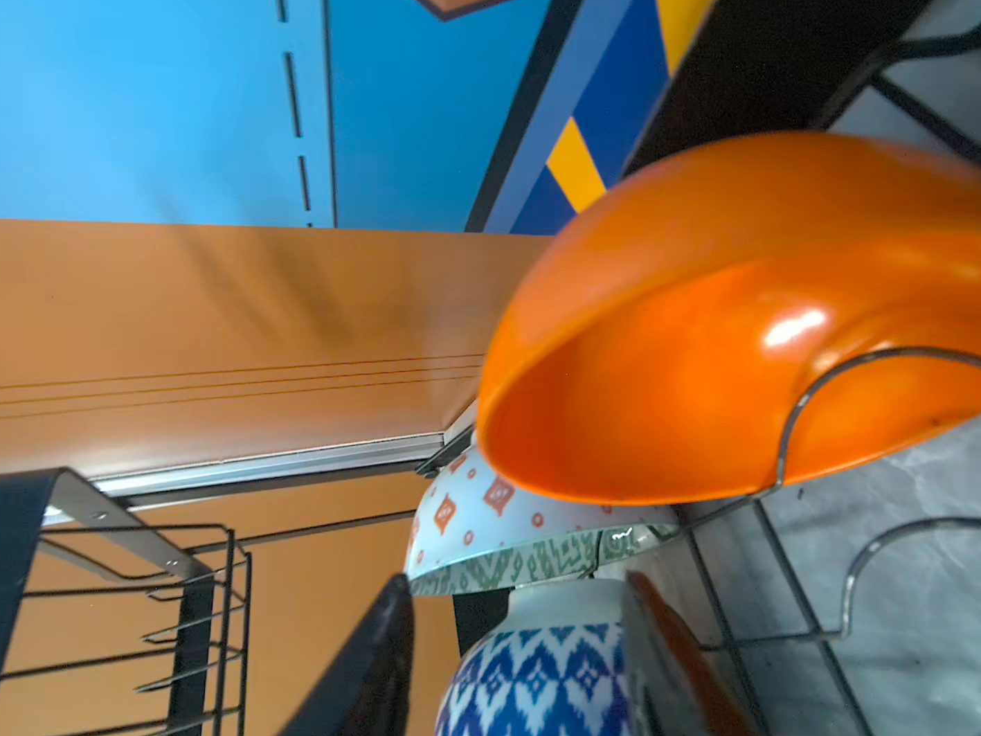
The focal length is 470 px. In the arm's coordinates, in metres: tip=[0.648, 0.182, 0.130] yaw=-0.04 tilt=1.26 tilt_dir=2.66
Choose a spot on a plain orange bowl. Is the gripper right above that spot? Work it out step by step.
Plain orange bowl: at (766, 331)
Spot straight below the gripper: (866, 516)
Offset right in the picture ≈ -0.003 m
Offset up in the picture ≈ 0.050 m
Picture right, in the arm's axes = (cos(yaw), sin(yaw)) = (cos(-0.04), sin(-0.04)) = (0.999, -0.040)
Picture up, in the arm's axes = (-sin(yaw), cos(yaw)) = (0.040, 0.999)
Move = offset right × picture right + offset up × picture up = -0.003 × (0.999, -0.040) + 0.050 × (0.040, 0.999) = (-0.001, 0.050) m
Target = tip + move = (0.648, 0.182) + (-0.001, 0.050) = (0.647, 0.232) m
Distance to move = √((-0.001)² + 0.050²) = 0.050 m
Lined up (within 0.02 m)? 0.050 ≥ 0.02, so no
